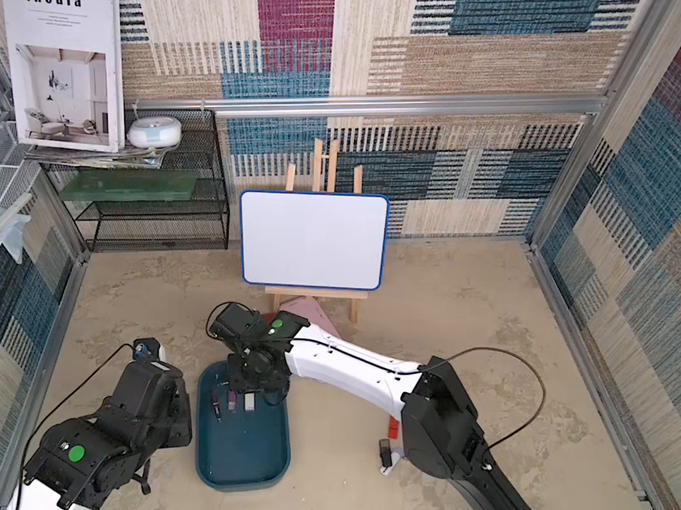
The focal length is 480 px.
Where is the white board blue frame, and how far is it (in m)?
(348, 249), 0.975 m
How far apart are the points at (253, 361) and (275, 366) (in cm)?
3.3
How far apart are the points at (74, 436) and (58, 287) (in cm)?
80.4
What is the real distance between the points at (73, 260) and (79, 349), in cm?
31.7
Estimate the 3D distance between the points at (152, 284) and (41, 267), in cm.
24.8
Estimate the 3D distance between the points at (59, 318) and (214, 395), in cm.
47.7
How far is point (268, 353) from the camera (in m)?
0.662
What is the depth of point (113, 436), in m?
0.516
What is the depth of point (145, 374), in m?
0.520
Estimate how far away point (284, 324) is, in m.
0.682
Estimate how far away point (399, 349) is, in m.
1.030
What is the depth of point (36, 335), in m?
1.070
